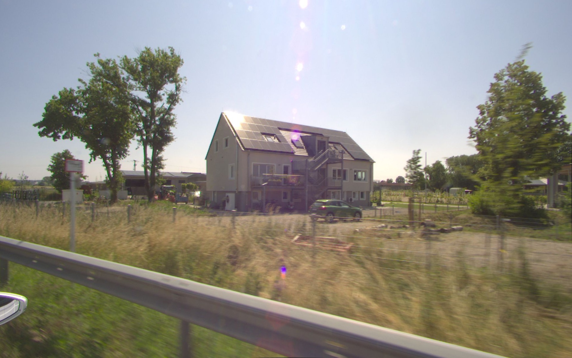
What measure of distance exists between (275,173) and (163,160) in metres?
15.0

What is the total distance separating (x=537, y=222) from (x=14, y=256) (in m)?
32.8

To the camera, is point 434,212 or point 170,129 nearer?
point 434,212

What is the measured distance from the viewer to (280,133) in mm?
34724

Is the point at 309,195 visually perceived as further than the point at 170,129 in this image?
No

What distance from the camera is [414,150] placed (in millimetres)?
16053

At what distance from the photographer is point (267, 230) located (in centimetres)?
877

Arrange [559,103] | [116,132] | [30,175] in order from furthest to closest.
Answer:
[116,132] → [559,103] → [30,175]

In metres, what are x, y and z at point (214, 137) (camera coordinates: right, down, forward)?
(-8.79, -5.53, 35.62)

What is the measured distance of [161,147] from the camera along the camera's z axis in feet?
113

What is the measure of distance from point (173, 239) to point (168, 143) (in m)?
30.8

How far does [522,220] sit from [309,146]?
21579mm

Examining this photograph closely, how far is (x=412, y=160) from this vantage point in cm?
1611

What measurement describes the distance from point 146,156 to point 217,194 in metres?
9.43

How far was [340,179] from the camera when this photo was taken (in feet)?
108

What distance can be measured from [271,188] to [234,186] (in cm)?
380

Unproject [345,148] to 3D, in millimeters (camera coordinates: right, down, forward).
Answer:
(7922, -4630, 39128)

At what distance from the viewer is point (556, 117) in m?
26.1

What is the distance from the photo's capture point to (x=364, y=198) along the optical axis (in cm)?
3931

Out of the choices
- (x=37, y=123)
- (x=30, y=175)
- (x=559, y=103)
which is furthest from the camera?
(x=37, y=123)

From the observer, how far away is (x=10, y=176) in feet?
131

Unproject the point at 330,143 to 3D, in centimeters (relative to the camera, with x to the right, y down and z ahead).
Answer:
(590, -531, 3900)

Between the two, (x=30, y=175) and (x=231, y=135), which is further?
(x=231, y=135)
